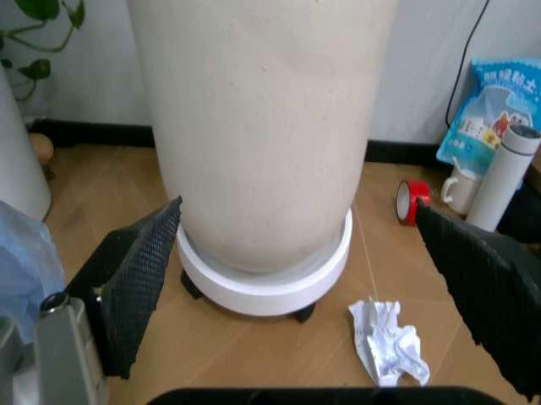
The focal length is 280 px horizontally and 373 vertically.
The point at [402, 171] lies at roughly 89.8 centimeters from the camera.
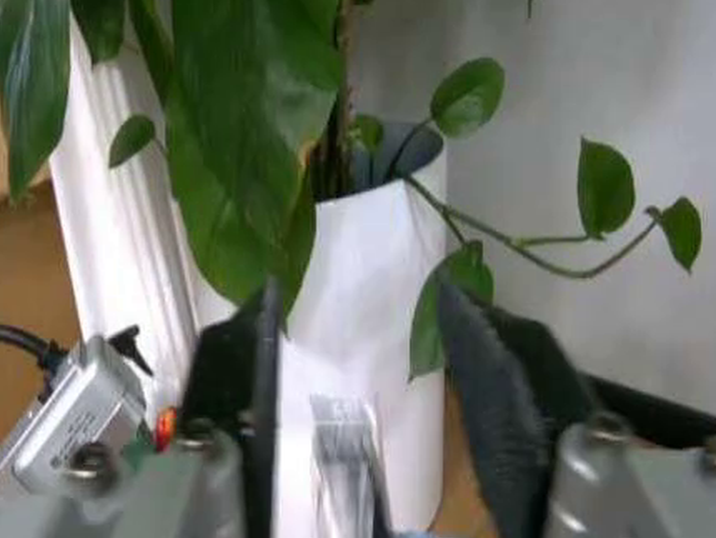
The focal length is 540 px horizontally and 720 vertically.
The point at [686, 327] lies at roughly 82.1 centimeters from the camera.
